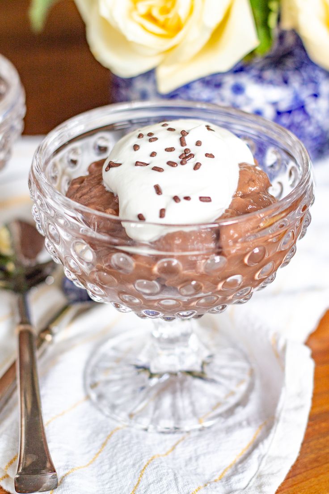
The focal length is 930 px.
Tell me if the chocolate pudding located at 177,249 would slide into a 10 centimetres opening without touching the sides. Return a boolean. True
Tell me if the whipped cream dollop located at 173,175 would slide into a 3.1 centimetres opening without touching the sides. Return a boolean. False
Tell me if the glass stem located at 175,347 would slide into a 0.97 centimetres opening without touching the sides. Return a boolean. False
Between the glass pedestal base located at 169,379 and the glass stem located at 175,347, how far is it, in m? About 0.014 metres.
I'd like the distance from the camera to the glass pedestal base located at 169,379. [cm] About 41.0 centimetres.
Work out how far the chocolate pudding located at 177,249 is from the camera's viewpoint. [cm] About 32.7 centimetres.
